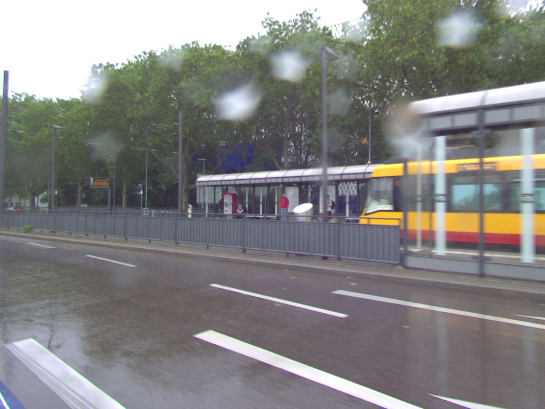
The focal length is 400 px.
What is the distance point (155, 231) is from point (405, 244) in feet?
26.6

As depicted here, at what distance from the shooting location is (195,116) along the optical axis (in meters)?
39.3

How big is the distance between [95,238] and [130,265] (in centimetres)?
284

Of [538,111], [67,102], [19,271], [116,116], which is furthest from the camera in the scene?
[67,102]

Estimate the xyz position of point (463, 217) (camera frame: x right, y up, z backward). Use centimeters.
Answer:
(636, -42, -1259)

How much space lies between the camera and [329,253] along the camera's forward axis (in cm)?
835

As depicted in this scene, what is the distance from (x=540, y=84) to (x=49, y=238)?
692 inches

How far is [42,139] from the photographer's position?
62149 mm

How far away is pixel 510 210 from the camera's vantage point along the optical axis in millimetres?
11744

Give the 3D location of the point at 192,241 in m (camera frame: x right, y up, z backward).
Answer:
(-2.22, -1.01, -11.38)

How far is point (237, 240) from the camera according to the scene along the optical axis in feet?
33.7

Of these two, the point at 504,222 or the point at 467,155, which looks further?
the point at 467,155

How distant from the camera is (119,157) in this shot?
50372 mm

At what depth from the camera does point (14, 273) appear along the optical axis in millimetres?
8990

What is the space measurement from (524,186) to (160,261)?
394 inches

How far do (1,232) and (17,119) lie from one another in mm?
67137

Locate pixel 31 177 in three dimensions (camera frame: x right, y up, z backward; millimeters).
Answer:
(-48142, 5370, -84545)

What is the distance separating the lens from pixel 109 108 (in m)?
42.1

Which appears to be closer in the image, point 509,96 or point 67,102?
point 509,96

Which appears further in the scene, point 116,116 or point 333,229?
point 116,116

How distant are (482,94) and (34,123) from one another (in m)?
75.0

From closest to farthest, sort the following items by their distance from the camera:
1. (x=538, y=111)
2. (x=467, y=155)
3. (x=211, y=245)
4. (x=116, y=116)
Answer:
(x=538, y=111), (x=211, y=245), (x=467, y=155), (x=116, y=116)

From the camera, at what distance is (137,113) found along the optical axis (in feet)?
137
